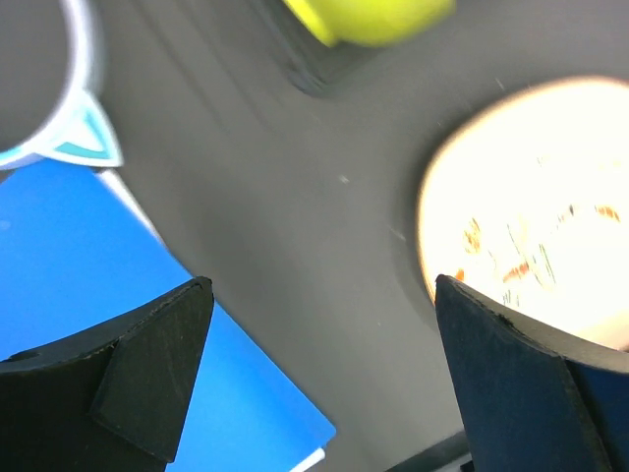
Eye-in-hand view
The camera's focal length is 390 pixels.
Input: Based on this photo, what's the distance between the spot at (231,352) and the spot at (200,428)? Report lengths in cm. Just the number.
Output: 7.1
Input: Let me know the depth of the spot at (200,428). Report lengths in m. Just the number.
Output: 0.311
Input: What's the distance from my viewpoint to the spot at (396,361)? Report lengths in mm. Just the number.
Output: 306
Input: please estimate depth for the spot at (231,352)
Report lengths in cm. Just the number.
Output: 30.1
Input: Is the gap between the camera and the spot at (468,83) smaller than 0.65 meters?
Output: yes
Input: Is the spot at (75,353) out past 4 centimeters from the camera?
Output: yes
